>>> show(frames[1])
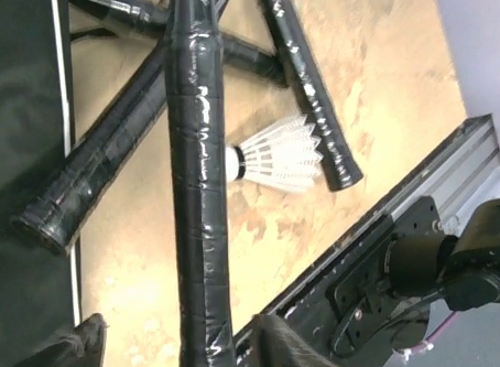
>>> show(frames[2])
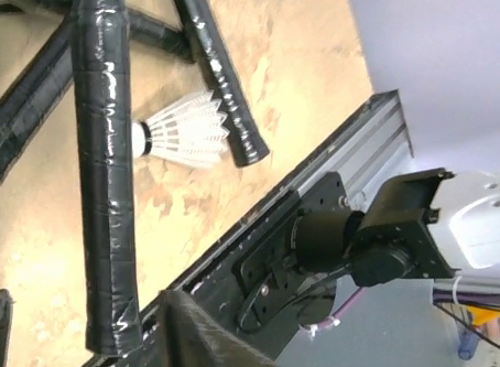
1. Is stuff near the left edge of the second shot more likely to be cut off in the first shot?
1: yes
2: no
2
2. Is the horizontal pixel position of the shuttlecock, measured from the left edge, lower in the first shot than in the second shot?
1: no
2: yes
1
